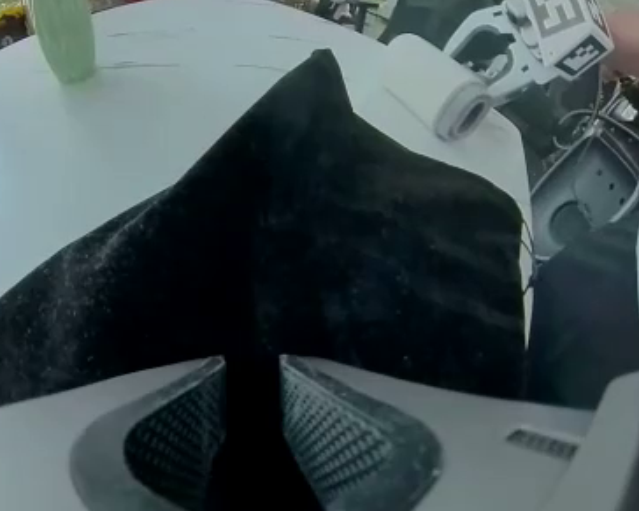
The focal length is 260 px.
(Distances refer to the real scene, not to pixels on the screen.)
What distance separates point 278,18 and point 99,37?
30.2 centimetres

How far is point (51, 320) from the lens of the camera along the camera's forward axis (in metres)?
0.079

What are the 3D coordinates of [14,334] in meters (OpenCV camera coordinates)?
(-0.137, 0.043, 0.072)

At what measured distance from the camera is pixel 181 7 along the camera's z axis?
0.307m

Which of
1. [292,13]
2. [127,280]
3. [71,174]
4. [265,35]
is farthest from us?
[292,13]

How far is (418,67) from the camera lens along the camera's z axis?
0.239 metres

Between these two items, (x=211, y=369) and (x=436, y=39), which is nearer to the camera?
(x=211, y=369)

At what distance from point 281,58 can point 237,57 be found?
0.054m

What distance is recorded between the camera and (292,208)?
5.36 inches

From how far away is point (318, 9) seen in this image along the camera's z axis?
2703 millimetres

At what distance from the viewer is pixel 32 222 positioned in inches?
3.80

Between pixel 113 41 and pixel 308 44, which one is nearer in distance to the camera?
pixel 113 41

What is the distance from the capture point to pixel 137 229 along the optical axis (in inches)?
3.81

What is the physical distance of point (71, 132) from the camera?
131 millimetres

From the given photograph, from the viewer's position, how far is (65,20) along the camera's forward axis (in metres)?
0.104

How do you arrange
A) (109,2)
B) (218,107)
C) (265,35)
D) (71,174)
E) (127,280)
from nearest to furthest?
(127,280), (71,174), (218,107), (265,35), (109,2)

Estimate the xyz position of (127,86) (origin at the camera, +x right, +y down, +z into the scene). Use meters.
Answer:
(-0.169, -0.155, 0.171)

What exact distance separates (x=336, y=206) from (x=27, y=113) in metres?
0.276

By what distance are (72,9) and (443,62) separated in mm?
351

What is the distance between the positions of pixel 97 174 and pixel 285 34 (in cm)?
35.4

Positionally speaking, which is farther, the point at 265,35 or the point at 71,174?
the point at 265,35

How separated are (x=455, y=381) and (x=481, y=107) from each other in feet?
0.835

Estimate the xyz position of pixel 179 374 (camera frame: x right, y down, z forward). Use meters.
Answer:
(-0.050, 0.047, 0.087)
